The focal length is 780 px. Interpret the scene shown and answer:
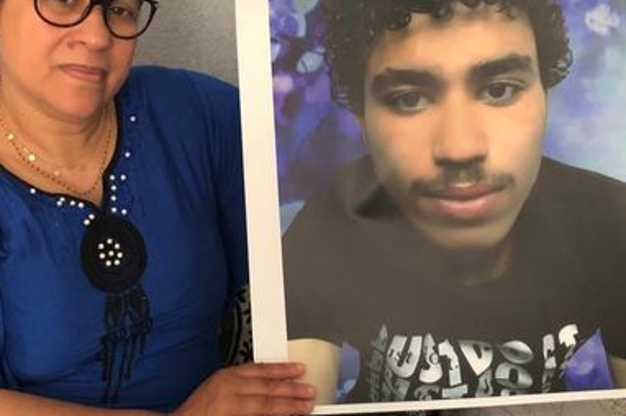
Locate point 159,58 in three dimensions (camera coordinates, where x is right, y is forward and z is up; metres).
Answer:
(-0.26, 1.31, 0.25)

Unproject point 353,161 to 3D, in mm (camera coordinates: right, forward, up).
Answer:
(42, 836, 49)

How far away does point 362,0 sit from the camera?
0.83 m

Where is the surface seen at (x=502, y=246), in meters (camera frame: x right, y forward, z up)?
(0.19, 0.82, -0.04)

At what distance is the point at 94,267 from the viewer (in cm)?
91

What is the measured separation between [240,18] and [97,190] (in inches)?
11.3

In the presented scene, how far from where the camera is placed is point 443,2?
2.70 ft

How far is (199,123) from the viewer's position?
41.0 inches

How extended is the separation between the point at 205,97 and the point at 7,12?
29cm

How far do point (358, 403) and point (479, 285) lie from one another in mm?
174

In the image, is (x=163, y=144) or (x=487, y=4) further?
(x=163, y=144)

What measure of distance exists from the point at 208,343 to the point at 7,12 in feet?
1.59

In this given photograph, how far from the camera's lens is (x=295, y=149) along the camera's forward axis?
82 cm

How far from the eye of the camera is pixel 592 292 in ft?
2.71

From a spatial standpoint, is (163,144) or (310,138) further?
(163,144)

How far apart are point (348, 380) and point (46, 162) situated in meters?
0.44

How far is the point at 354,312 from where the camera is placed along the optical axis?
2.68 ft

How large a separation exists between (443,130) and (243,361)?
49 cm

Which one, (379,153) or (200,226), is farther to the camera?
(200,226)

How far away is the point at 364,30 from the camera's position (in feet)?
2.73

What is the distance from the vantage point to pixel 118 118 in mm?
1003
